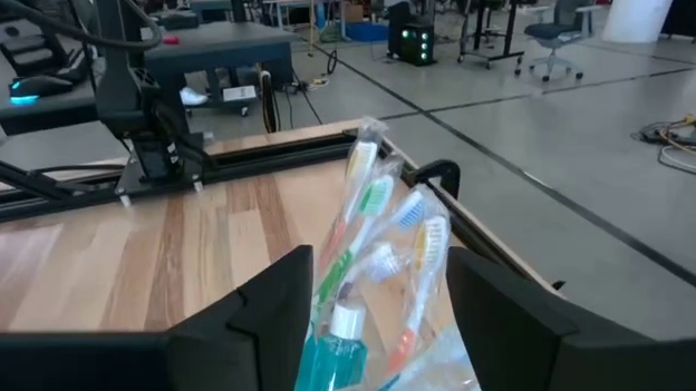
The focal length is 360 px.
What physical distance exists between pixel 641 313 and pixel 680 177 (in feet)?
4.471

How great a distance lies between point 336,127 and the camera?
780 millimetres

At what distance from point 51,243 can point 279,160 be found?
33.5 cm

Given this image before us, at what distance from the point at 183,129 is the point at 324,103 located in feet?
10.297

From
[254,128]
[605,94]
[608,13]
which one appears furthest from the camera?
[608,13]

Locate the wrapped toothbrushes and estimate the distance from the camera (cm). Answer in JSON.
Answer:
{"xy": [373, 237], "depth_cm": 25.0}

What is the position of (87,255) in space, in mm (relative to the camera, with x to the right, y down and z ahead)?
(-327, 76, 449)

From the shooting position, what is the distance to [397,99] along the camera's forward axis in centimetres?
366.4

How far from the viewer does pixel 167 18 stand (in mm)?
1195

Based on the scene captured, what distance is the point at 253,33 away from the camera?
3.443ft

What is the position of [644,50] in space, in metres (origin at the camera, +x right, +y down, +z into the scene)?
(3.963, -1.939, 4.843)

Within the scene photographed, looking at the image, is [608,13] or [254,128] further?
[608,13]

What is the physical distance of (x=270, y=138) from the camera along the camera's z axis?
0.745 metres

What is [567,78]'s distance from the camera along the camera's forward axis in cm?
407.5

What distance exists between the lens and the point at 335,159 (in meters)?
0.649

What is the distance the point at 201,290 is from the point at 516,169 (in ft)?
7.793

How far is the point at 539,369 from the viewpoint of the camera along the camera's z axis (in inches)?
2.47

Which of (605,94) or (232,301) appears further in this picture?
(605,94)
